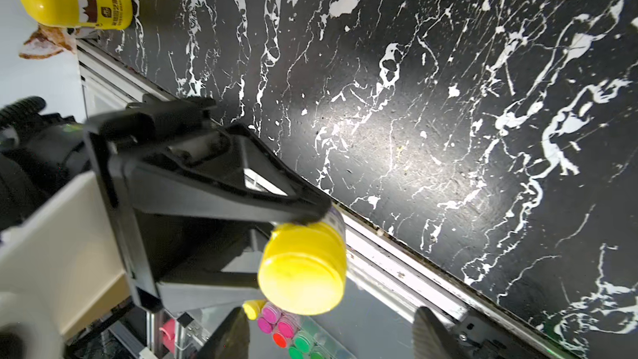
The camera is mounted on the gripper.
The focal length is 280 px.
Input: What does the yellow lid at (x=303, y=266) measure across?
Output: 0.032m.
Input: Estimate the distance from the camera to the yellow lid at (x=303, y=266).
Output: 0.101m.
